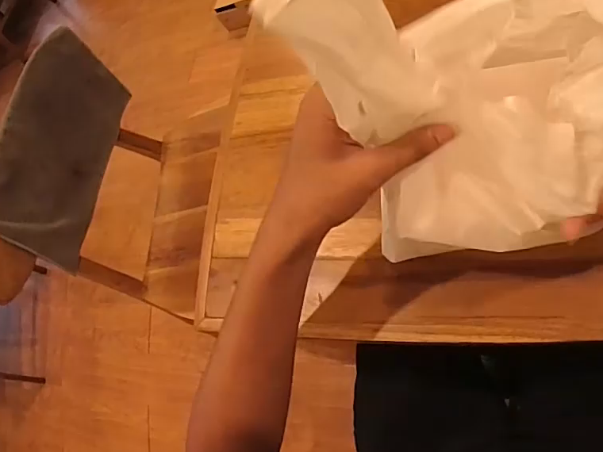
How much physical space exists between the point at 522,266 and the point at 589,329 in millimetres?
74

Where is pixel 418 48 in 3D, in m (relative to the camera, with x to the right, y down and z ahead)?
(0.063, -0.102, 0.262)

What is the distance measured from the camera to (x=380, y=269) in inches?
16.02

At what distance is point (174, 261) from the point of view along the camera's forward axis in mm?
930

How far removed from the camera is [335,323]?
0.409m

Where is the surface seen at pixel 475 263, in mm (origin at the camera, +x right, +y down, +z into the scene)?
(138, 31, 373)

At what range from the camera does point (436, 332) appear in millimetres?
372

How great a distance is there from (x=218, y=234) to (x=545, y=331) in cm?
32.0

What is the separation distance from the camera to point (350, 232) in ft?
1.404

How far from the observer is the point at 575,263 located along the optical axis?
341 mm

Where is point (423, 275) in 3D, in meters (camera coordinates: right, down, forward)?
(0.099, 0.040, 0.389)

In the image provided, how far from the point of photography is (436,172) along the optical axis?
314mm

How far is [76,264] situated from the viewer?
2.689 feet

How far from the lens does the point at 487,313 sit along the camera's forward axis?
0.359 meters
